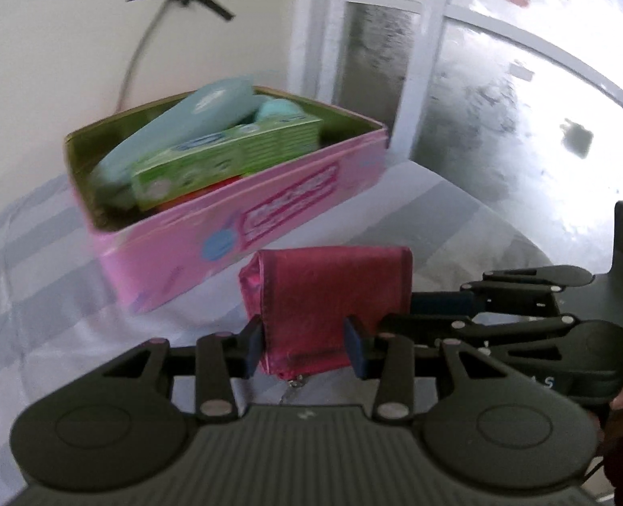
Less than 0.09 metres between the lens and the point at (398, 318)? No.
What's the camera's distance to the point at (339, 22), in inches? 18.2 inches.
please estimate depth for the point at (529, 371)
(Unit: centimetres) Roughly 9.1 centimetres.
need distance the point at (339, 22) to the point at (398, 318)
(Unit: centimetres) I get 57.8 centimetres.
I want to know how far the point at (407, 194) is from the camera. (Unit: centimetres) It's about 33.1 centimetres away.
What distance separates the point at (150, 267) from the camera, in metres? It's about 0.167 metres away.
